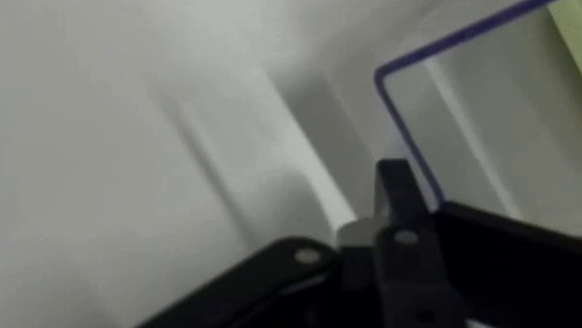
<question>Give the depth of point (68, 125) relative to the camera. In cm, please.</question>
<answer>14.9</answer>
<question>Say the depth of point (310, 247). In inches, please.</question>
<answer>4.9</answer>
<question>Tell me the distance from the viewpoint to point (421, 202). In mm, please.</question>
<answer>147</answer>
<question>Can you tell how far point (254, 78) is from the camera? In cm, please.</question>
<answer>17.1</answer>
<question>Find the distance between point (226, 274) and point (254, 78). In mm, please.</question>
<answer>65</answer>
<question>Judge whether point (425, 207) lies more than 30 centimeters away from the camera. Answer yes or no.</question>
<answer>no</answer>
